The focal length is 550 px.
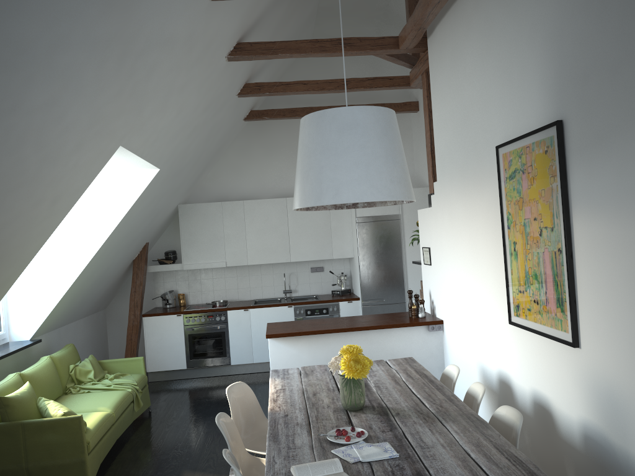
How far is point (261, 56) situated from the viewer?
5083 mm

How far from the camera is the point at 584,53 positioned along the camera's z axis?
103 inches

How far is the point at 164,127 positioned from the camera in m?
4.84

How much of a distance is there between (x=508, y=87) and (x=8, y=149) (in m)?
2.90

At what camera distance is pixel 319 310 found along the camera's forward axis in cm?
745

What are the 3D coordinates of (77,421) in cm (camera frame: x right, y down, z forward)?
(-175, 134, 400)

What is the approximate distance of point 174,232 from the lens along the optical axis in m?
8.06

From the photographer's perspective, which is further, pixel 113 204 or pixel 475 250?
pixel 113 204

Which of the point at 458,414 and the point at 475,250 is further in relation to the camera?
the point at 475,250

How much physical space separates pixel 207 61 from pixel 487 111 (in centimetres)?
237

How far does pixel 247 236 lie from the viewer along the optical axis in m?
7.68

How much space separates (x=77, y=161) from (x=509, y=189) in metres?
2.84

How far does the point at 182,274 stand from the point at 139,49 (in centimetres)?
505

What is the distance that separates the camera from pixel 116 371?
236 inches

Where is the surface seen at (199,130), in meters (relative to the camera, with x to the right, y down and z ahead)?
(-1.28, -1.17, 6.00)

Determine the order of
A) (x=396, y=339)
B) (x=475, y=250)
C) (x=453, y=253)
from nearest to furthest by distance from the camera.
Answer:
(x=475, y=250) < (x=453, y=253) < (x=396, y=339)

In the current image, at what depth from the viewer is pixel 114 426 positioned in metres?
4.72

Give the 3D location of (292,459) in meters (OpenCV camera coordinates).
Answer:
(-0.11, 1.01, 2.51)

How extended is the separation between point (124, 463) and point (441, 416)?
2987 millimetres

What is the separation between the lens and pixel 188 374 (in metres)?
7.38

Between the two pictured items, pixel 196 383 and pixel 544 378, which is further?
pixel 196 383

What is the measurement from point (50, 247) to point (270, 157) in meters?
3.55

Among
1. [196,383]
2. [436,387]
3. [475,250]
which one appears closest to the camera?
[436,387]
